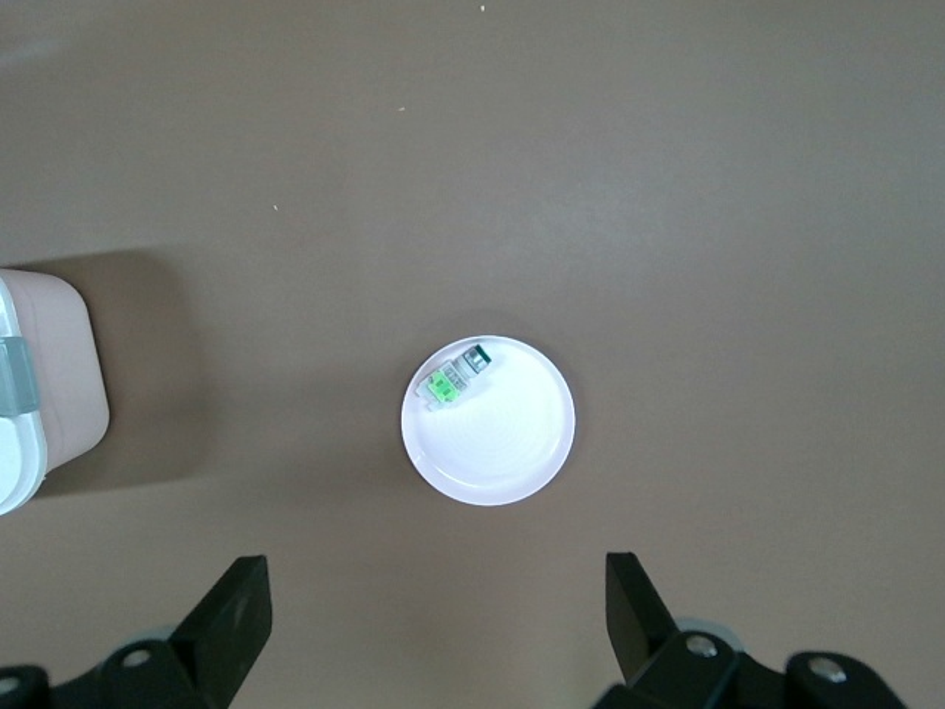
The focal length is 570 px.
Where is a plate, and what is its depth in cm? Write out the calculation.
Location: (490, 449)
Edges: (402, 420), (575, 420)
Span in the image = 575 - 402 = 173 px
True span ≈ 18.4 cm
Depth = focal length · true span / span in the image = 570 · 18.4 / 173 = 60.6 cm
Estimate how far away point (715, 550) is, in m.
0.637
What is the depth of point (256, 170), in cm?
59.7
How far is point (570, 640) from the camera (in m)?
0.655
